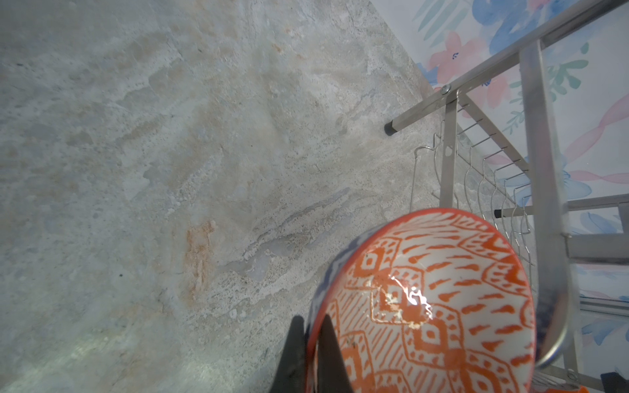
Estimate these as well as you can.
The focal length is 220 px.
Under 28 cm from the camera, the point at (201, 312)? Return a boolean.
True
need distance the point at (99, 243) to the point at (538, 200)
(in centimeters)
Estimated: 28.4 cm.
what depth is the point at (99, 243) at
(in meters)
Approximately 0.136 m.
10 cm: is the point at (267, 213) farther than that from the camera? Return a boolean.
True
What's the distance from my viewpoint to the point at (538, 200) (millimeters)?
Its depth is about 147 mm.
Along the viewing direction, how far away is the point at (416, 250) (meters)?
Looks like 0.124 m.
